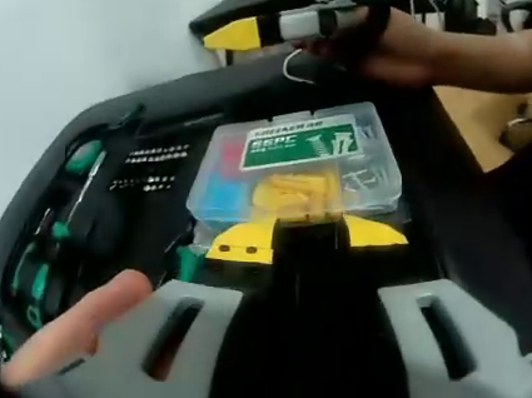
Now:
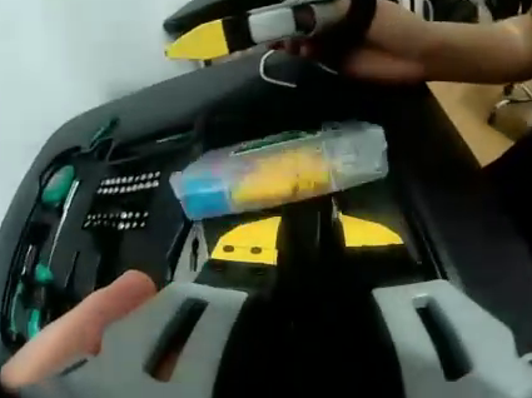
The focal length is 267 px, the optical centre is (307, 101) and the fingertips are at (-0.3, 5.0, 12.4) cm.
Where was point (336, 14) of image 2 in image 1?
[355, 20]
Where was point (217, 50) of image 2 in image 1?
[250, 43]
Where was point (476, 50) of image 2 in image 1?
[483, 59]
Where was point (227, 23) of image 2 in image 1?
[260, 20]
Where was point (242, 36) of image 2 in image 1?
[272, 33]
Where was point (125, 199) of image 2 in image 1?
[153, 167]
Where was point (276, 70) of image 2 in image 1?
[297, 69]
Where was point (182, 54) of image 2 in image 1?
[218, 44]
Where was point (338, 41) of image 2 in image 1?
[355, 45]
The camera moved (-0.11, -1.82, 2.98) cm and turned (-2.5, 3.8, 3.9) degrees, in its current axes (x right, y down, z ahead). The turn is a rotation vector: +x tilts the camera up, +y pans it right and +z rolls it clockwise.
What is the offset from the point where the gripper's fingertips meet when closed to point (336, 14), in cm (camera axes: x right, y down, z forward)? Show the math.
Match in image 1: (355, 20)
Lens distortion: small
Without the rotation = (355, 20) rotated by (2.5, -3.8, -3.9) degrees = (331, 5)
Shift in y = 5 - 14 = -9 px, too small to triangulate
Depth ≈ 19.8 cm
Right of the camera ≈ 2.2 cm
Down from the camera ≈ -6.8 cm
Offset = (right, down, depth) - fingertips = (2.2, -6.8, 19.8) - (-0.3, 5.0, 12.4) = (2.5, -11.8, 7.4) cm
Between the fingers? no
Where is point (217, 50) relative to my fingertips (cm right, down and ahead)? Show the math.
Match in image 1: (250, 43)
Lens distortion: small
Without the rotation = (250, 43) rotated by (2.5, -3.8, -3.9) degrees = (226, 34)
Shift in y = 34 - 50 = -16 px
Pixels from centre = 34 - 101 = -67 px
Depth = (focal length * move down - pixels from centre * move ahead) / shift = (267 * (-1.82) - (-67) * 2.98) / (-16) = (-485.94 - (-199.66)) / (-16) = -286.28 / (-16) = 17.9 cm
Right of the camera ≈ -6.4 cm
Down from the camera ≈ -3.6 cm
Offset = (right, down, depth) - fingertips = (-6.4, -3.6, 17.9) - (-0.3, 5.0, 12.4) = (-6.1, -8.6, 5.5) cm
Between the fingers? no
